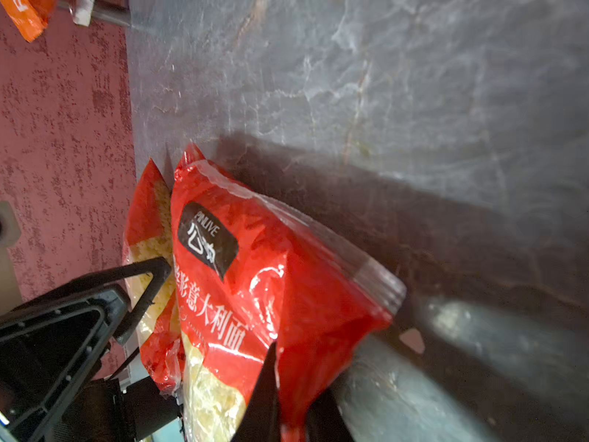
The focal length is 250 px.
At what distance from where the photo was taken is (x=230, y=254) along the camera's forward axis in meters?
0.10

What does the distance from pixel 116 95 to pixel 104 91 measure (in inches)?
0.68

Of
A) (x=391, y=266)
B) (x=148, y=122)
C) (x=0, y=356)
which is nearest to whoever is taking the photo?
(x=391, y=266)

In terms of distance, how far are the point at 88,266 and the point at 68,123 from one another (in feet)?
0.86

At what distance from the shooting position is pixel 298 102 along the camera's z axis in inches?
4.77

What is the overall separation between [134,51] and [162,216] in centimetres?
25.9

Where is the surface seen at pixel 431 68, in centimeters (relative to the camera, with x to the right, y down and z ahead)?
(4.3, -4.4, 7.7)

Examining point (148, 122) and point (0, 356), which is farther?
point (148, 122)

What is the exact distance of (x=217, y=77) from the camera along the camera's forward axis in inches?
7.03

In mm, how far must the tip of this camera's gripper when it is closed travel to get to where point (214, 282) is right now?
43

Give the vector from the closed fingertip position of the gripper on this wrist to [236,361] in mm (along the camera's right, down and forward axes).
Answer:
(-20, 6, 8)

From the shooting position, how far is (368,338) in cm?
10.9

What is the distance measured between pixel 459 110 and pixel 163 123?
0.31m

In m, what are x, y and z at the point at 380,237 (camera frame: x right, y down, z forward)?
(0.034, 0.006, 0.098)

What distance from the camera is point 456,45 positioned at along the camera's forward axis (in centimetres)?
7.2

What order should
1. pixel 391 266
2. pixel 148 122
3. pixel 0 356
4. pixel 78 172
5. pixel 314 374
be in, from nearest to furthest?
pixel 314 374
pixel 391 266
pixel 0 356
pixel 148 122
pixel 78 172

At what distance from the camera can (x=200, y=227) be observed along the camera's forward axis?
0.396ft

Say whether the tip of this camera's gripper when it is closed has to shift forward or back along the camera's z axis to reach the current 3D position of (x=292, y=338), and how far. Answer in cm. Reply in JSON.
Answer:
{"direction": "back", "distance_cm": 2.5}

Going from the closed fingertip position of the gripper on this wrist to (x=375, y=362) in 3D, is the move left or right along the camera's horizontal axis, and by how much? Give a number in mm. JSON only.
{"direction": "right", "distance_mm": 38}

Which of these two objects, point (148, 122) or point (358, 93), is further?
point (148, 122)

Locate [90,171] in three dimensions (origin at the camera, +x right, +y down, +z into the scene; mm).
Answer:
(-384, -87, 454)

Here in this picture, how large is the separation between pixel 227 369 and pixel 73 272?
1.840 feet

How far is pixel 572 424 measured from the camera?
6.6 cm

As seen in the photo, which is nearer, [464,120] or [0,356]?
[464,120]

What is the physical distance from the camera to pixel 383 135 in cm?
9.2

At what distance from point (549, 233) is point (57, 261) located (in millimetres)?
656

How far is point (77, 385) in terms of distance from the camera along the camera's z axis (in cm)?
13.6
